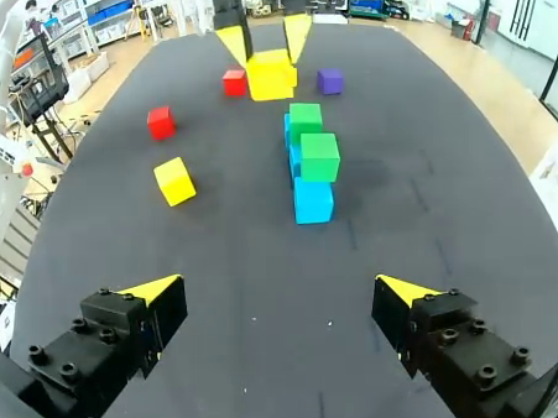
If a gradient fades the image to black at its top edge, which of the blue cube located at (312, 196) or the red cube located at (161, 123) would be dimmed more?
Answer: The red cube.
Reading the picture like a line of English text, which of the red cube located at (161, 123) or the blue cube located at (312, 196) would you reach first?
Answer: The red cube.
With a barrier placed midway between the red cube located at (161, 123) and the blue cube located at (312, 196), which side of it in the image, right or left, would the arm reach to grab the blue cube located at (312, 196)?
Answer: Right.
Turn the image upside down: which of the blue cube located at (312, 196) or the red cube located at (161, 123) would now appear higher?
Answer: The blue cube.
